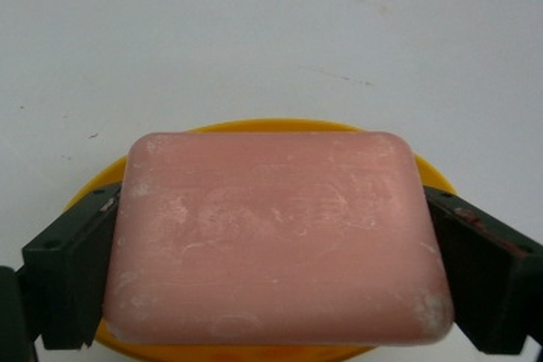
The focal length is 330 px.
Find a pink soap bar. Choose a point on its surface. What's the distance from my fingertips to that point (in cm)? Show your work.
Where the fingertips would meet: at (261, 202), depth ≈ 11.4 cm
Pink soap bar: at (275, 252), depth ≈ 7.0 cm
Ahead = object depth - fingertip depth = 7.0 - 11.4 = -4.4 cm
Right of the fingertips ≈ -0.1 cm
Down from the fingertips ≈ 0.8 cm
Total distance = √(ahead² + right² + down²) = √((-4.4)² + (-0.1)² + 0.8²) = 4.5 cm
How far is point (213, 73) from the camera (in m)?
0.193
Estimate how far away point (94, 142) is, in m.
0.169
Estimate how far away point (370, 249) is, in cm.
7.1
